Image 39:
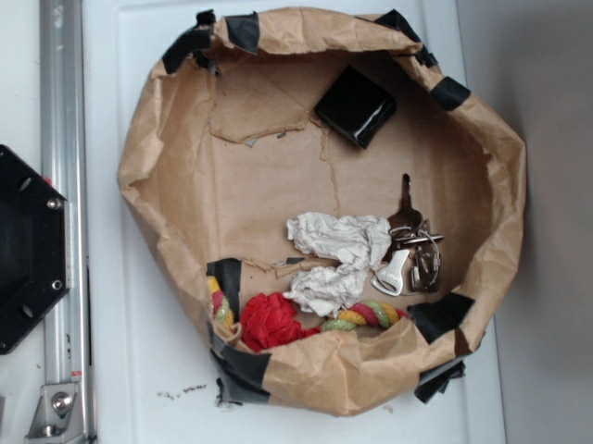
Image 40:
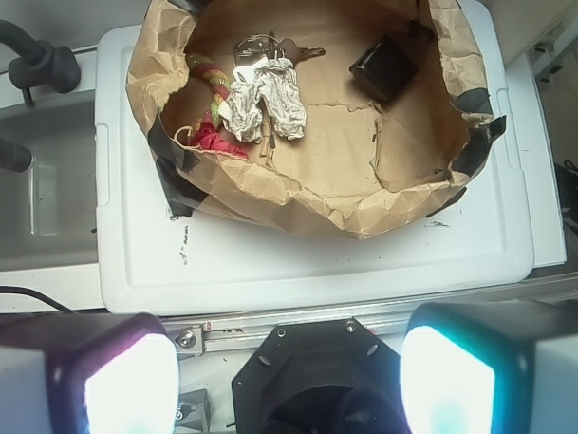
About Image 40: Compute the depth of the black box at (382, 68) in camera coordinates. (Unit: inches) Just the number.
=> 10.9
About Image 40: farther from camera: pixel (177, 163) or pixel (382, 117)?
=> pixel (382, 117)
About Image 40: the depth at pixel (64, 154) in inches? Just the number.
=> 12.1
